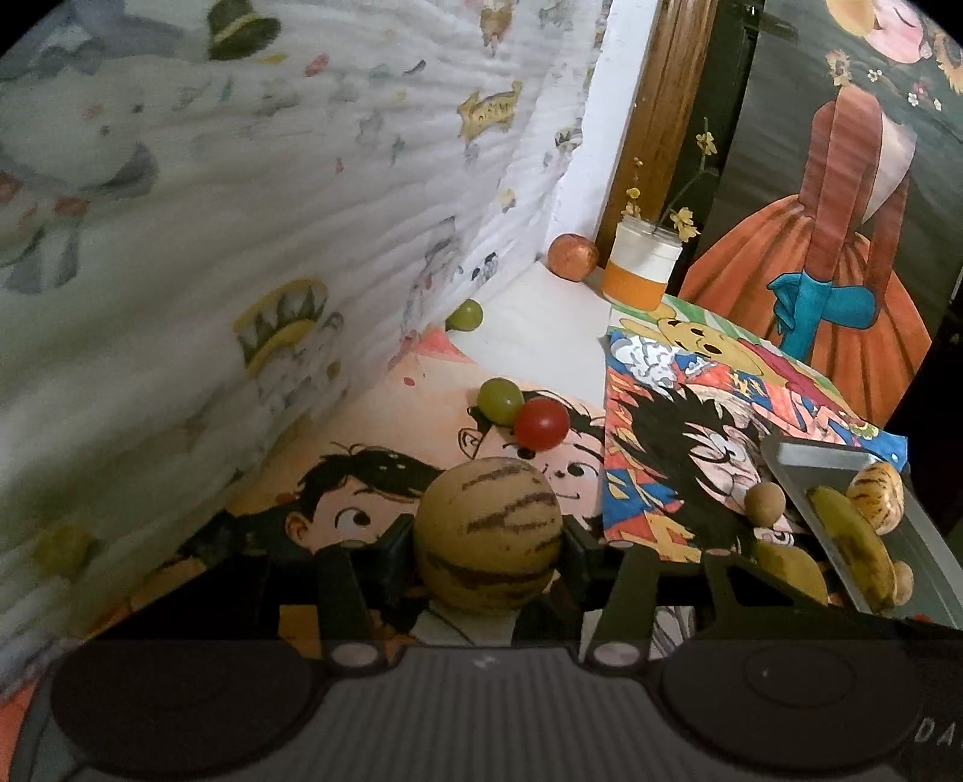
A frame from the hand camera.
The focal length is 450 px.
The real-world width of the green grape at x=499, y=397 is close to 25 millimetres.
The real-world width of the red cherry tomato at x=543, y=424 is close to 28 millimetres.
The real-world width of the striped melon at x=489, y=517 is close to 43 millimetres.
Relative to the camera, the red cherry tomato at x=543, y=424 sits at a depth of 226 millimetres.
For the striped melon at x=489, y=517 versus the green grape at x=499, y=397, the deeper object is the green grape.
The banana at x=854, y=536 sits 201 millimetres from the camera.
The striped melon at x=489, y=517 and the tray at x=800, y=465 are 307 millimetres apart.
